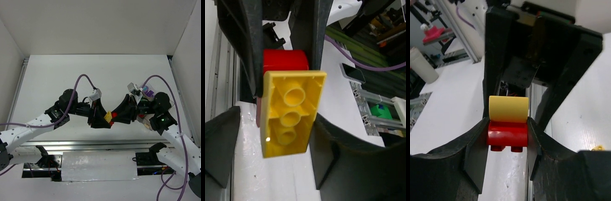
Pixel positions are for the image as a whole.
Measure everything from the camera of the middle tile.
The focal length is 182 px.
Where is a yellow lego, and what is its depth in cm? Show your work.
Location: (291, 113)
Opposite edges: (261, 112), (315, 116)
Apparent span = sqrt((315 - 261)^2 + (116 - 112)^2) = 54 px
Actual span ≈ 3.3 cm
Distance = focal length * actual span / apparent span = 182 * 3.3 / 54 = 11.1 cm
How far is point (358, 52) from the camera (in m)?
3.185
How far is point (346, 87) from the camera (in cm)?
75.5
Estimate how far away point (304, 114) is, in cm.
10.5
